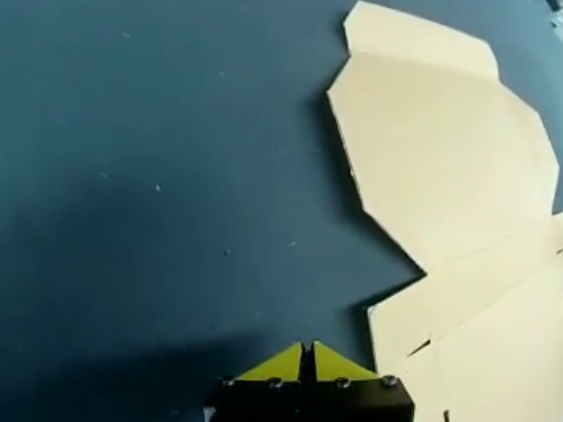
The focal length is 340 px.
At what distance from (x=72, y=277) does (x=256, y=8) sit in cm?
17.3

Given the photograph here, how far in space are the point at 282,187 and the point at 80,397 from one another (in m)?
0.13

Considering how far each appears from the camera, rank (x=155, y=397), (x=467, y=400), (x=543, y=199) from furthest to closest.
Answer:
(x=543, y=199) → (x=467, y=400) → (x=155, y=397)

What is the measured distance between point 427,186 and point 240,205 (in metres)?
0.11

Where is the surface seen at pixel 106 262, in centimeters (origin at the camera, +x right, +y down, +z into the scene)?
(-7.0, 2.0, 12.0)

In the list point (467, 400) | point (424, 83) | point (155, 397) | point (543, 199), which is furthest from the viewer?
point (543, 199)

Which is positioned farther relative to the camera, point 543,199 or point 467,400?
point 543,199

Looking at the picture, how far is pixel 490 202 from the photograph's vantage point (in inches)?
8.25

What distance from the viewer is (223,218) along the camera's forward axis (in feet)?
0.46

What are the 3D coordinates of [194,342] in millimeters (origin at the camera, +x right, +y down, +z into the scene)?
(-35, 52, 124)

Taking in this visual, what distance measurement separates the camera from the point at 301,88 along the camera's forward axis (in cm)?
17.2

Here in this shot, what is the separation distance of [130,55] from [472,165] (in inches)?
8.86

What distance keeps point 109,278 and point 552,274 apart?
335 millimetres

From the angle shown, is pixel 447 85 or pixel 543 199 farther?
pixel 543 199

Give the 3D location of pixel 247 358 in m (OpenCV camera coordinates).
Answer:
(-0.015, 0.061, 0.130)

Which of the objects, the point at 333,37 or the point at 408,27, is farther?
the point at 408,27

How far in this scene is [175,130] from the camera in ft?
0.47

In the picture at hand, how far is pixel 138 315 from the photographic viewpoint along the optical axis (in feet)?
0.39

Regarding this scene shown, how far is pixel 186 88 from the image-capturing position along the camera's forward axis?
149 mm

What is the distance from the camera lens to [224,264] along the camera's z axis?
0.14 metres

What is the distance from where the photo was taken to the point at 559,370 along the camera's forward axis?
0.697 ft

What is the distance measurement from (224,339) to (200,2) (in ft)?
0.58

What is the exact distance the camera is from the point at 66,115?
12.6 cm
